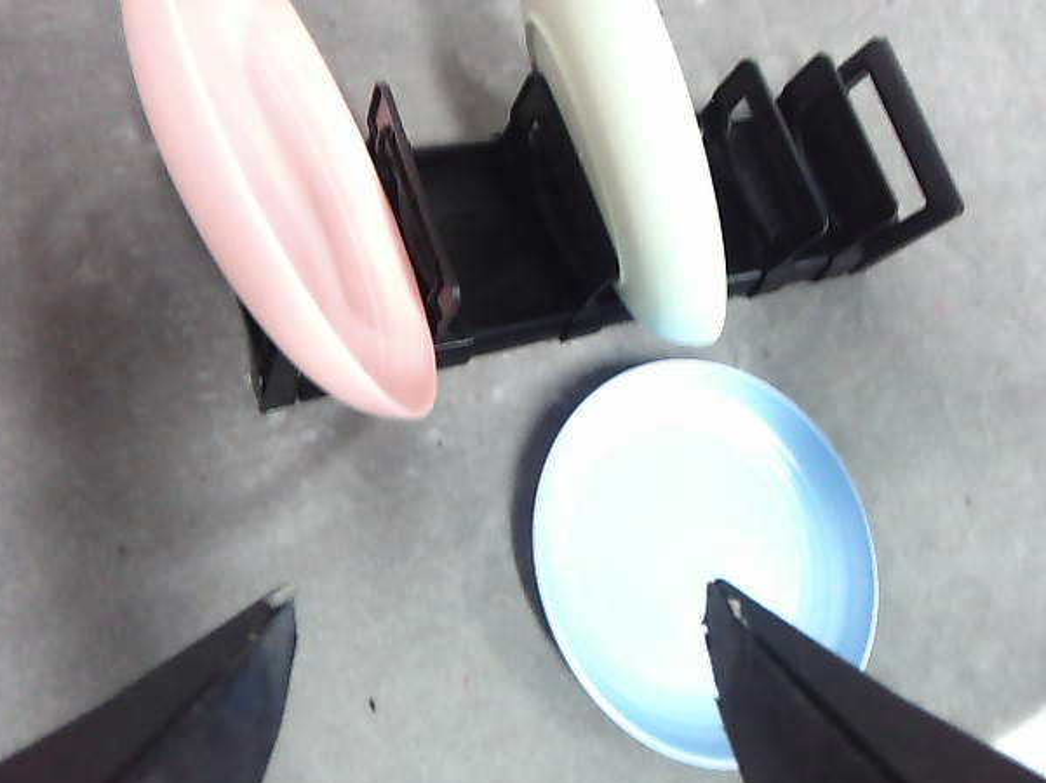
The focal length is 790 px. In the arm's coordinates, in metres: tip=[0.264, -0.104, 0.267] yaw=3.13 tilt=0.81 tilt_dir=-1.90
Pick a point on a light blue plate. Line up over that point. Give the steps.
Light blue plate: at (688, 477)
Where the gripper would land: (327, 700)
Gap right in the image ≈ 0.186 m
Gap up in the image ≈ 0.118 m
Image right, in the arm's axes = (cos(yaw), sin(yaw)) = (cos(3.13), sin(3.13)) = (-1.000, 0.012)
Image up, in the arm's axes = (-sin(yaw), cos(yaw)) = (-0.012, -1.000)
Move = gap right * image right + gap up * image up = 0.186 * (-1.000, 0.012) + 0.118 * (-0.012, -1.000) = (-0.187, -0.116) m
Goal = tip + move = (0.264, -0.104) + (-0.187, -0.116) = (0.077, -0.220) m
Distance to move = sqrt((-0.187)^2 + (-0.116)^2) = 0.220 m
Lined up to begin with (within 0.02 m)? 0.220 >= 0.02, so no
